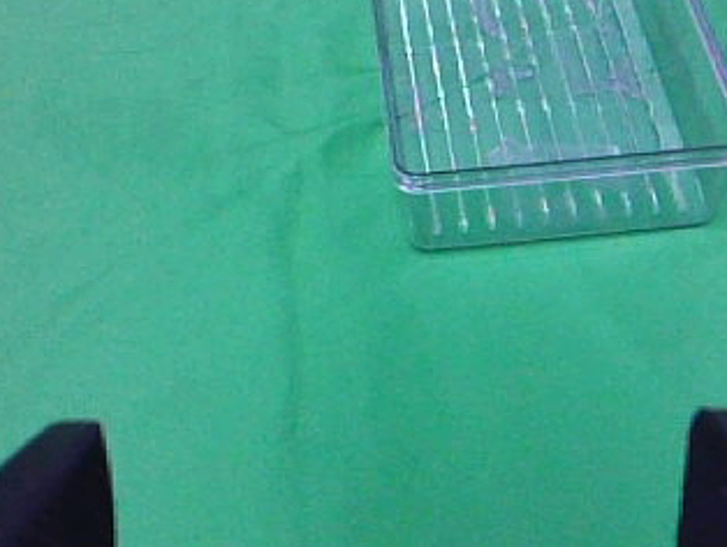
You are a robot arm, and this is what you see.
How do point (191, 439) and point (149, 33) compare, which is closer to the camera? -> point (191, 439)
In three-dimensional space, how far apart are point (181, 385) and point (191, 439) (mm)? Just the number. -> 22
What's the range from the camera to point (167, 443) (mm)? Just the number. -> 400
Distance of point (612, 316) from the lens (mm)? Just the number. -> 422
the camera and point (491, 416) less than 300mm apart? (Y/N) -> N
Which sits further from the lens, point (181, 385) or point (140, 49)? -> point (140, 49)
